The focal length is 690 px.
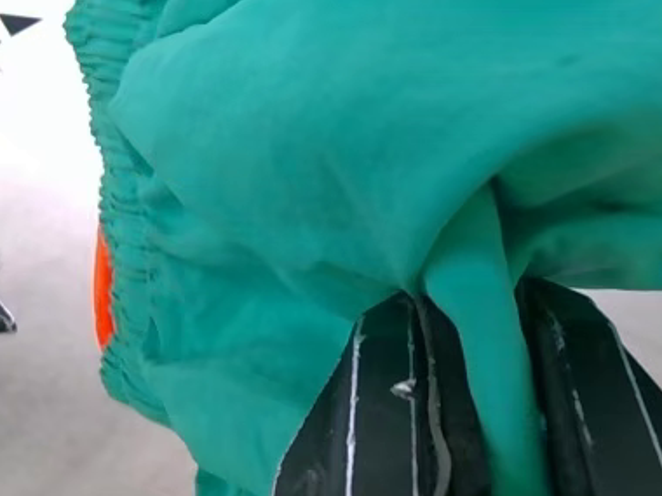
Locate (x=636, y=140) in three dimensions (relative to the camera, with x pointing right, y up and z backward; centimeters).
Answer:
(3.1, 1.1, -6.6)

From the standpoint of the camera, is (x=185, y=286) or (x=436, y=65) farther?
(x=185, y=286)

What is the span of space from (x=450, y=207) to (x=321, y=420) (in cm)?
2.5

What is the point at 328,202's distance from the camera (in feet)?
0.273

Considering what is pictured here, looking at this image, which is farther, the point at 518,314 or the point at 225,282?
the point at 225,282

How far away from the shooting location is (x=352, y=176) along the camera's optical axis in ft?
0.257

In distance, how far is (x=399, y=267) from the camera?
0.078 meters

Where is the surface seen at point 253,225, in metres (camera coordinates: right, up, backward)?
(-0.010, 0.003, -0.095)

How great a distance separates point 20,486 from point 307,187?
0.292 metres

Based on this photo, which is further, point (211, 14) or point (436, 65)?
point (211, 14)

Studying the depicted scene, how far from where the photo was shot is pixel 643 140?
66 millimetres

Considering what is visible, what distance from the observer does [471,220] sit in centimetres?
7.3

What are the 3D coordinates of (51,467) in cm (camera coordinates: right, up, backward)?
(-12.3, -9.8, -32.1)

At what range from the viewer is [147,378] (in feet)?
0.474

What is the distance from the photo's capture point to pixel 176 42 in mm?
107

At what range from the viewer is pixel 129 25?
13.5 centimetres

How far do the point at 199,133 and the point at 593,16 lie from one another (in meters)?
0.053

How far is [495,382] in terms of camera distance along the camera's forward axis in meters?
0.067

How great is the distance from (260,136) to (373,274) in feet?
0.072

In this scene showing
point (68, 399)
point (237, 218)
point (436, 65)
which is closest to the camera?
point (436, 65)

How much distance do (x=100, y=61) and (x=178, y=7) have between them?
0.109 ft

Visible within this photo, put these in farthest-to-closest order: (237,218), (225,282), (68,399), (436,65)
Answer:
(68,399), (225,282), (237,218), (436,65)

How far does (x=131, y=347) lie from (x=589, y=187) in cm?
10.6
